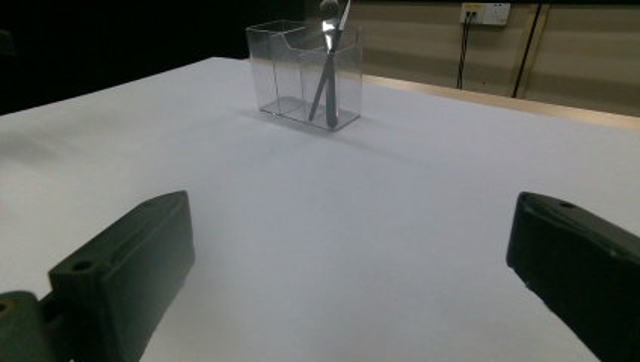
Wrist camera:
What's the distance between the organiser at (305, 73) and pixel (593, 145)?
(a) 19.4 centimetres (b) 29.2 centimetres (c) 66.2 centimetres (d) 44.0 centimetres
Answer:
(b)
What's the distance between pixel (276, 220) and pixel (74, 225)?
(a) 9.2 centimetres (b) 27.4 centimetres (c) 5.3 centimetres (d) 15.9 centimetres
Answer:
(d)
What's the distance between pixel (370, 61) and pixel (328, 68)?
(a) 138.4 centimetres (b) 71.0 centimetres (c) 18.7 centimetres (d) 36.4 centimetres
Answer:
(a)
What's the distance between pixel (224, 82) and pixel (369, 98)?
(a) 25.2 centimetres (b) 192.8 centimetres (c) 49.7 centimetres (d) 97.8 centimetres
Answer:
(a)
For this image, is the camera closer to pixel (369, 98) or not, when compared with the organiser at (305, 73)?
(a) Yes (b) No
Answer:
(b)
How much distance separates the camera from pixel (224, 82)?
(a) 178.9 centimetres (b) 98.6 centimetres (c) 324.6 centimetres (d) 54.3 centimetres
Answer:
(d)
